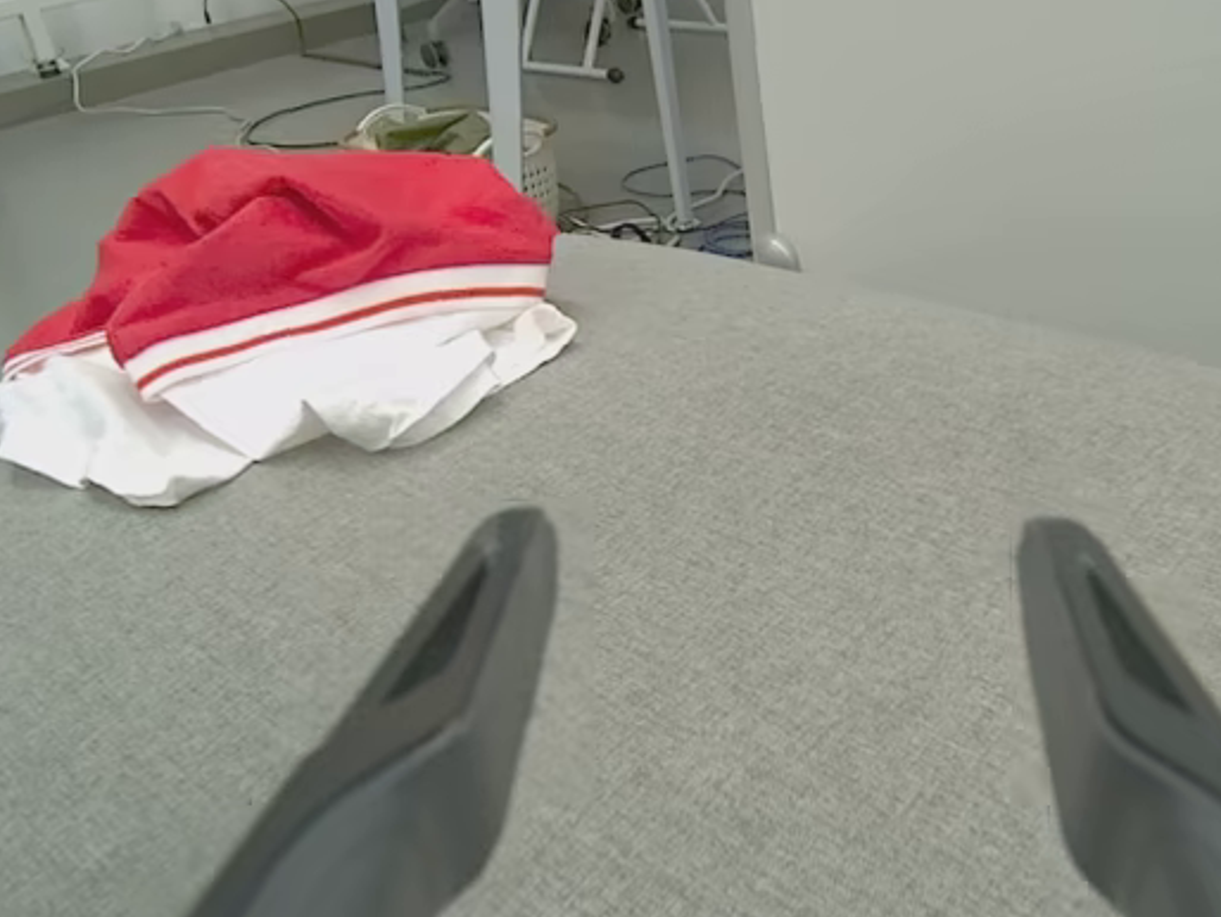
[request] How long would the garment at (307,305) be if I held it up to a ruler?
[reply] The real-world length of the garment at (307,305) comes to approximately 0.220 m.
